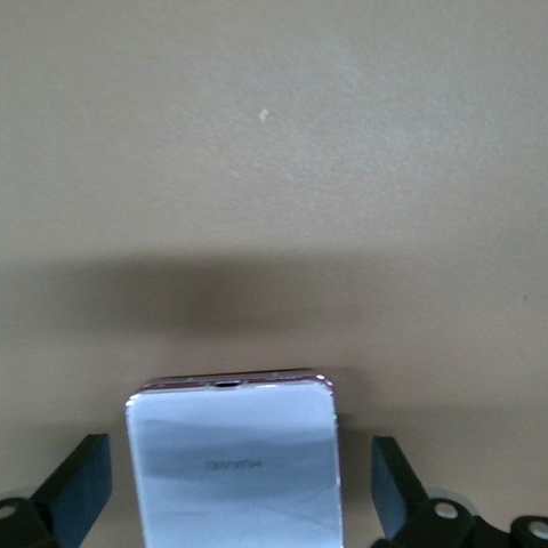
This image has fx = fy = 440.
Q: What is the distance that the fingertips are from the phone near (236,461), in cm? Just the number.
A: 0.7
